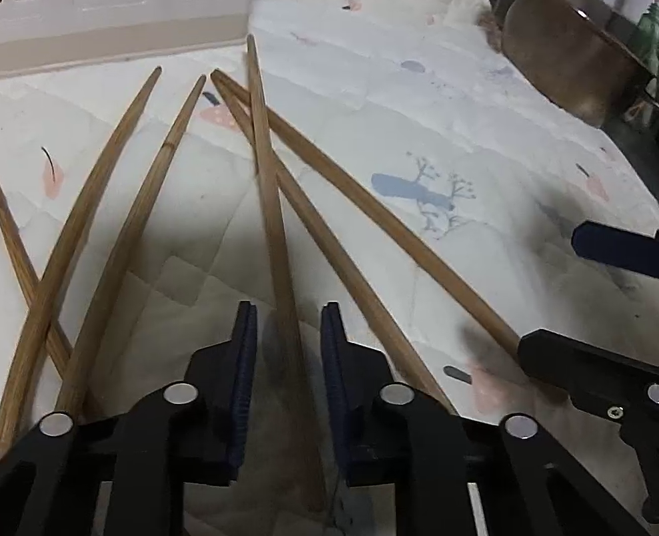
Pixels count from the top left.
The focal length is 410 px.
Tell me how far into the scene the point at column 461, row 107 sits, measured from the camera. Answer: 27 centimetres.
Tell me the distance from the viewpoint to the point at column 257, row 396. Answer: 13 centimetres.
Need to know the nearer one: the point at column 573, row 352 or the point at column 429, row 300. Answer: The point at column 573, row 352.
